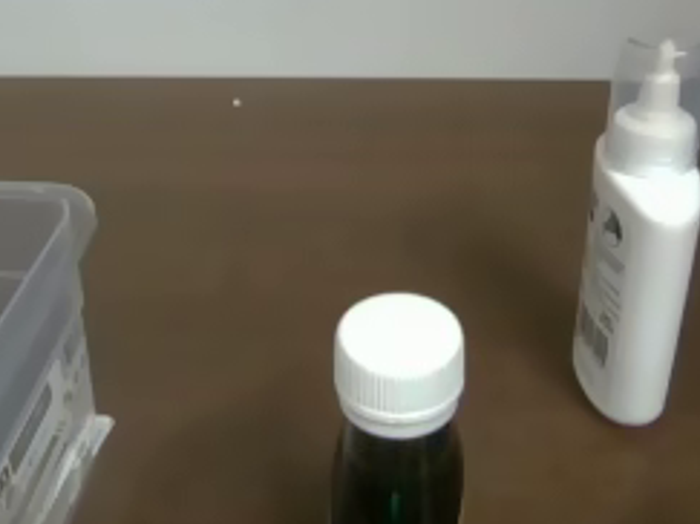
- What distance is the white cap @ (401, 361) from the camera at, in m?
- 0.209 m.
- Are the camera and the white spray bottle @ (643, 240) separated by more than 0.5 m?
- Nope.
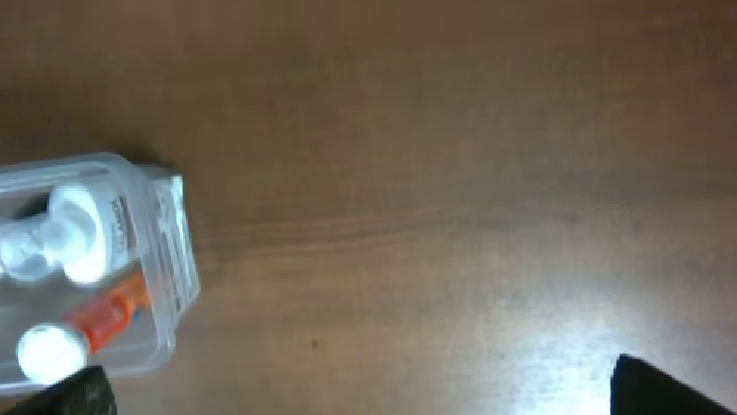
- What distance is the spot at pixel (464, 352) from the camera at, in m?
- 0.392 m.
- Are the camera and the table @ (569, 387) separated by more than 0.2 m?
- Yep.
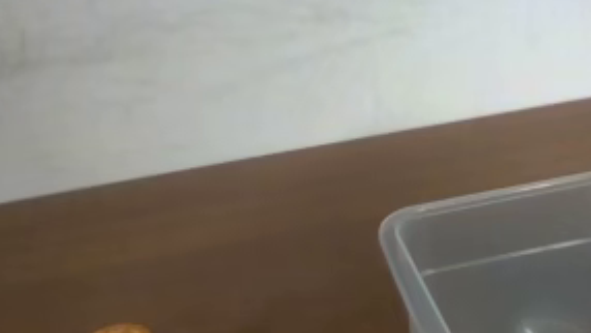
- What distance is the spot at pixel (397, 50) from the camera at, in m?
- 0.608 m.
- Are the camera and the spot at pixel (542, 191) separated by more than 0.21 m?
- Yep.
